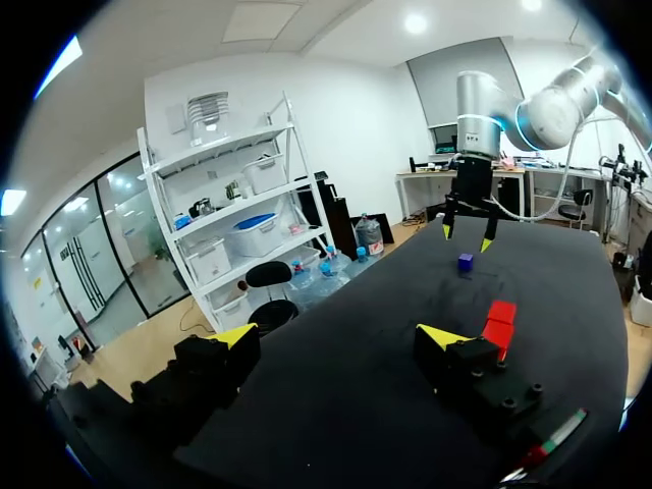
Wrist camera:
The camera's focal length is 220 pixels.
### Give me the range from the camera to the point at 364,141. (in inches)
I'd say 87.6 inches.

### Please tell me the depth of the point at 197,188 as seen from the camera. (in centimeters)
140.6 centimeters from the camera.

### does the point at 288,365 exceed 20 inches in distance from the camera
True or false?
False.

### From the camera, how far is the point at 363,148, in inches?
Its depth is about 88.1 inches.

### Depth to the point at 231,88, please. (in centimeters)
That's 131.9 centimeters.

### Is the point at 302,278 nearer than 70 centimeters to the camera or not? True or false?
False.

